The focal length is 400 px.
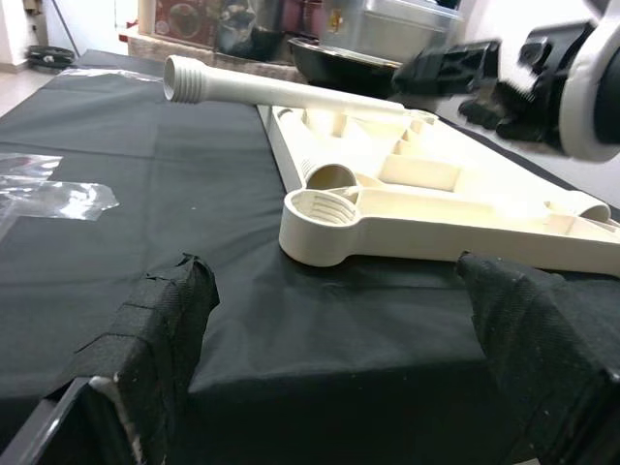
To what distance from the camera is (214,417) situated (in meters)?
0.180

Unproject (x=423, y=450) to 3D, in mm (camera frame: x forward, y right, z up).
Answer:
(228, 63, -125)

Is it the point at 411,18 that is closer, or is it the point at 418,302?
the point at 418,302

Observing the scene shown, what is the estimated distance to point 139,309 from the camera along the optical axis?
74 millimetres

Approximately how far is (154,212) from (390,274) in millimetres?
185

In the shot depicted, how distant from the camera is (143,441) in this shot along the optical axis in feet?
0.223

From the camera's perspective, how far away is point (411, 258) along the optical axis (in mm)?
311

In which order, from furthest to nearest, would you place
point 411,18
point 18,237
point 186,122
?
1. point 411,18
2. point 186,122
3. point 18,237

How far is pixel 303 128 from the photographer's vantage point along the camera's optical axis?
1.453 feet

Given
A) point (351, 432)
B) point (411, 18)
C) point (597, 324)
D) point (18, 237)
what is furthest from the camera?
point (411, 18)

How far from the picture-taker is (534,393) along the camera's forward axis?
7.3 centimetres

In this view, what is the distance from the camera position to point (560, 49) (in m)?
0.188

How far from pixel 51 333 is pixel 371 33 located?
37.17 inches

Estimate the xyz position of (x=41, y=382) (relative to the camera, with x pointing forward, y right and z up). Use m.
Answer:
(0.165, -0.114, -0.062)

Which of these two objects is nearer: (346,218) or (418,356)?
(418,356)

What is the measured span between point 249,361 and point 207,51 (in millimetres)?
1190

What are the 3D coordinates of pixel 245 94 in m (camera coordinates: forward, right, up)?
(0.484, -0.084, 0.170)

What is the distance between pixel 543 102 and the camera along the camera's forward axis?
0.623 ft

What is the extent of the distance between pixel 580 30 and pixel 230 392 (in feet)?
0.766

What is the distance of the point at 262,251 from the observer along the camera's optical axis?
285mm

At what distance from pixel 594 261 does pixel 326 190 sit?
0.246 metres

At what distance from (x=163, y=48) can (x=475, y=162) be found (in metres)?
0.990

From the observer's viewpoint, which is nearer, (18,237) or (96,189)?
(18,237)
